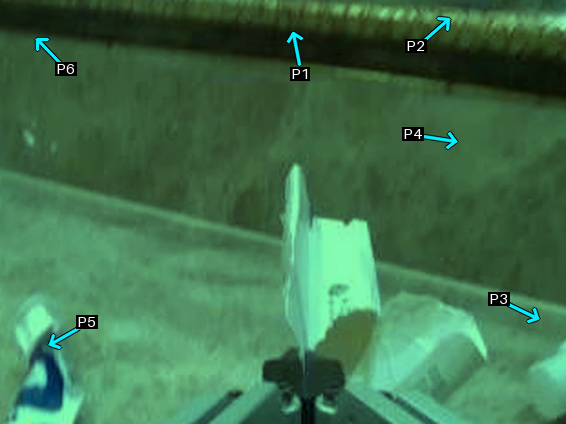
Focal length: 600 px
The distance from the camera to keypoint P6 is 646 mm.
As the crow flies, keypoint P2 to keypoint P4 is 76 mm.
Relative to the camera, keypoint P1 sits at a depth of 532 mm.
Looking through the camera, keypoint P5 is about 362 mm away.
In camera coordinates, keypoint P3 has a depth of 472 mm.
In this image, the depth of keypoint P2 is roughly 483 mm.
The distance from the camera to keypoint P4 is 500 mm.
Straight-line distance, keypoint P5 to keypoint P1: 291 mm.
